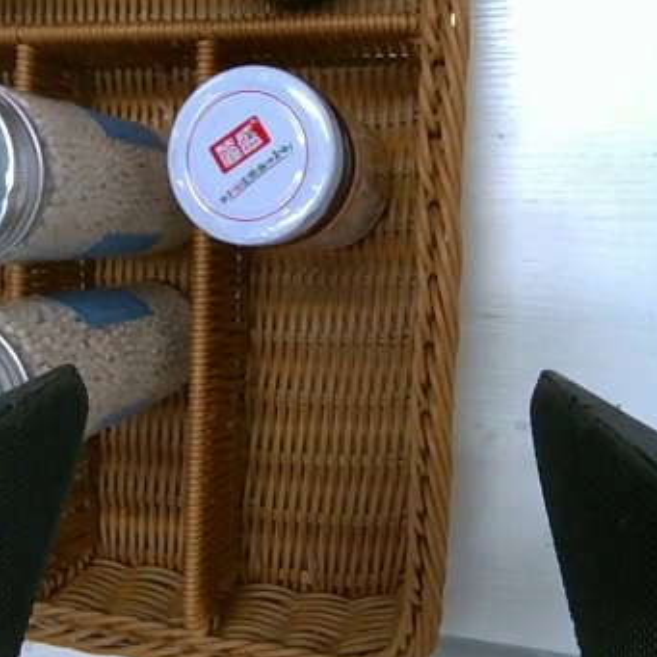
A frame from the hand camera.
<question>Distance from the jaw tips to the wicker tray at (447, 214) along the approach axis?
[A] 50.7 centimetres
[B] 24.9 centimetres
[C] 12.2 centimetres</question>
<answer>[C] 12.2 centimetres</answer>
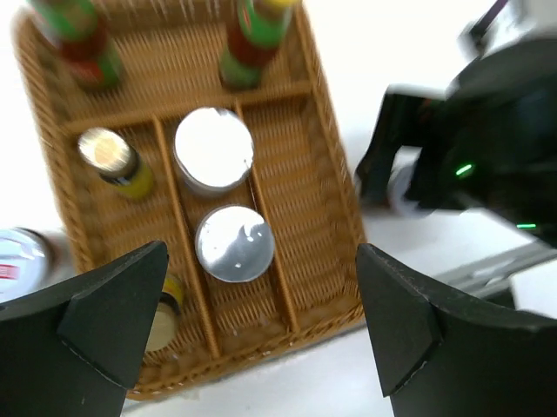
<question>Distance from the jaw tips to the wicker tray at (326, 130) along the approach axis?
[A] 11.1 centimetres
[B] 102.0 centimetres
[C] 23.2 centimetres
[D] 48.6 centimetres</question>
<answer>[C] 23.2 centimetres</answer>
